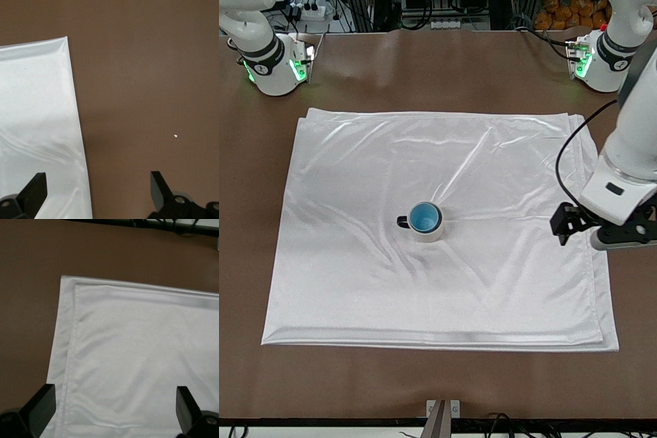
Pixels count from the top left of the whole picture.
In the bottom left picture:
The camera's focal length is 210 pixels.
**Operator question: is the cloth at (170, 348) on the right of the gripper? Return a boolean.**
True

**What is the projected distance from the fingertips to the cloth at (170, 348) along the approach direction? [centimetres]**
Looks like 36.1 cm.

